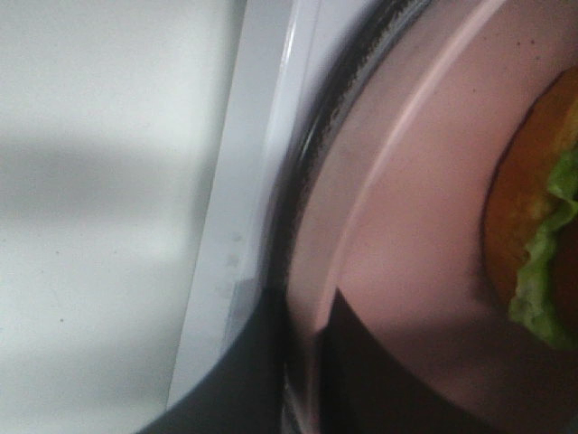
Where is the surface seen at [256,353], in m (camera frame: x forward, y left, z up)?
(0.084, 0.006, -0.028)

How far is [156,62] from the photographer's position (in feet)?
0.502

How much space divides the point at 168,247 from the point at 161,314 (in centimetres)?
2.7

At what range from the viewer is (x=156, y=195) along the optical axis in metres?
0.164

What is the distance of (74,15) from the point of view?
137 millimetres

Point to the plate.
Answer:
(405, 207)

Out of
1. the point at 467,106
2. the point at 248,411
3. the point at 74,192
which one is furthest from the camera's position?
the point at 74,192

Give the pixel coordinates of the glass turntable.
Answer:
(303,172)

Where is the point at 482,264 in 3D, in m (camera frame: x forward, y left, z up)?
(0.154, -0.065, -0.022)

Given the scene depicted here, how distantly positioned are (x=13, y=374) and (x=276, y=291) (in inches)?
4.08

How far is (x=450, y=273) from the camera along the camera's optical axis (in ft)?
0.490

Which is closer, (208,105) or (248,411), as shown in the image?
(248,411)

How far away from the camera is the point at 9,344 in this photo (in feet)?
0.490

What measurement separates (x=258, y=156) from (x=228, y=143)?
0.020m

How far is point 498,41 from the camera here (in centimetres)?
12.1

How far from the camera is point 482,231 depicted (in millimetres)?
151

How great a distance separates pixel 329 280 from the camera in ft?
0.299

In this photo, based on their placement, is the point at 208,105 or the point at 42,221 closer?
the point at 42,221

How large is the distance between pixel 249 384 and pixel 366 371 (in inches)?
0.78
